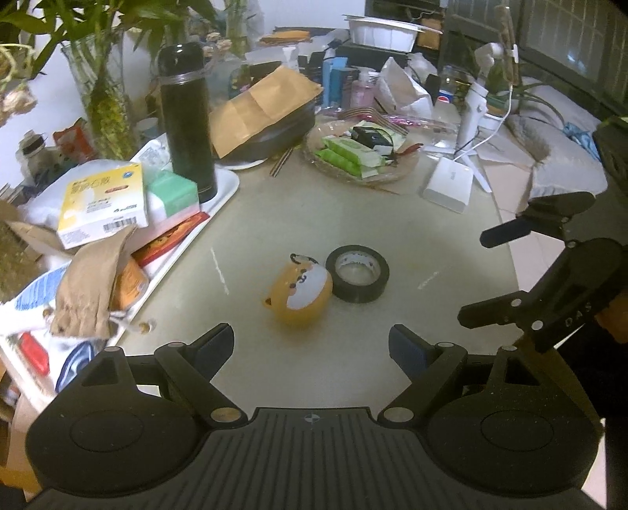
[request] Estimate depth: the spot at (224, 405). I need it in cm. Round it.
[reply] 6
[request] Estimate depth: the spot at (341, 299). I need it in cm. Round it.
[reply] 32
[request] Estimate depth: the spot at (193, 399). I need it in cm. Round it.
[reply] 7
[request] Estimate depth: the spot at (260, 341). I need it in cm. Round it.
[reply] 28
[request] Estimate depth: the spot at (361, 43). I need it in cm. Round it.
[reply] 71
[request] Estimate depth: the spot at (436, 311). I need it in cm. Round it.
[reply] 31
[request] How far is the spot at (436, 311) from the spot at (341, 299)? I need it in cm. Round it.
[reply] 11
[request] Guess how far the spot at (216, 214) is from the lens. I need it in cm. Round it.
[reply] 41
